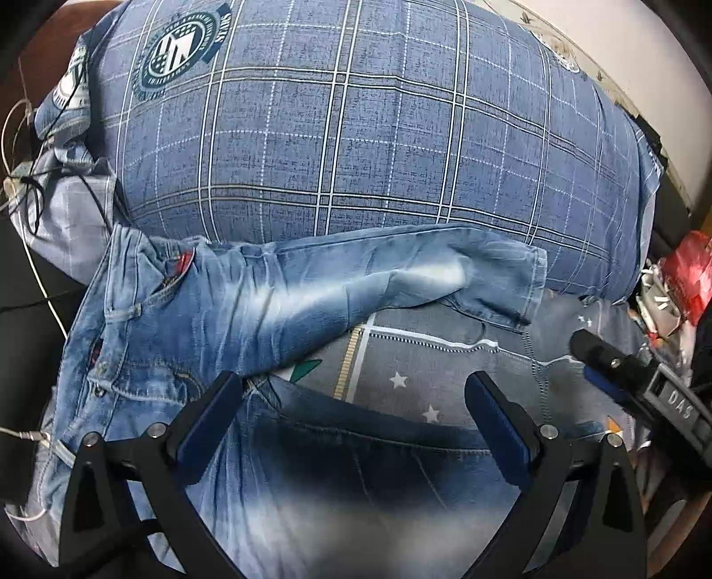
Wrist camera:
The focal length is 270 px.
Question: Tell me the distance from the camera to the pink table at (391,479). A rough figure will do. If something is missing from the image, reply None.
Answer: None

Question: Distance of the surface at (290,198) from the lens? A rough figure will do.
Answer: 31 cm

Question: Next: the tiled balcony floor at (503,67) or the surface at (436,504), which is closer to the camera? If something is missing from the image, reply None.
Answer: None

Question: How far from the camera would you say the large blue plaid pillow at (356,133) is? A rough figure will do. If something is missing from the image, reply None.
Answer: 28 cm

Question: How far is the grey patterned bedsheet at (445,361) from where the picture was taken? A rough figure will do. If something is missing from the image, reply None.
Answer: 26 cm

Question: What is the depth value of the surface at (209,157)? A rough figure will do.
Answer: 27 cm

